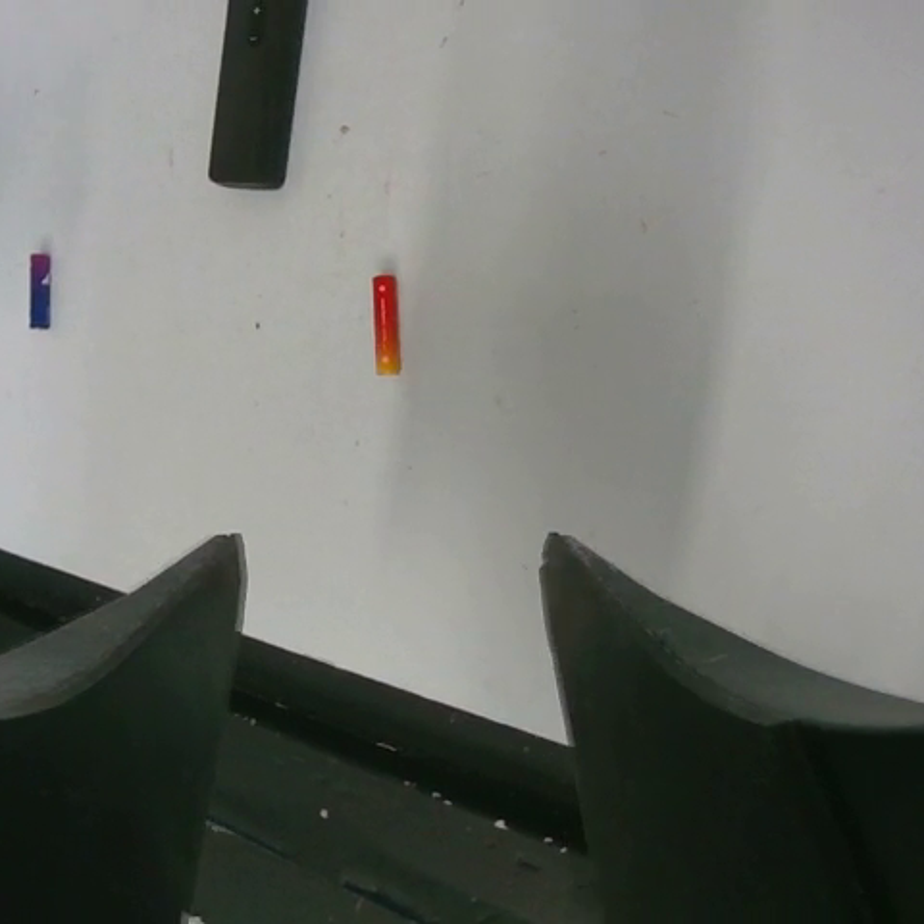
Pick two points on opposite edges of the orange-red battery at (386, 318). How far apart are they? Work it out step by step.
True size ≈ 4.3 cm
Endpoints: (386, 276), (386, 374)
Size in pixels = 374 − 276 = 98 px
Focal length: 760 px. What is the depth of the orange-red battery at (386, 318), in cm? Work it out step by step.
Distance from the camera = focal length × true size / size in pixels = 760 × 4.3 / 98 = 33.3 cm
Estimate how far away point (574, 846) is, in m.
0.307
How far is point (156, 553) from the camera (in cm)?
40.8
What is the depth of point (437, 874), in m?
0.334
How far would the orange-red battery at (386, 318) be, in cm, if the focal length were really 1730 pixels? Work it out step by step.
Distance from the camera = focal length × true size / size in pixels = 1730 × 4.3 / 98 = 75.9 cm
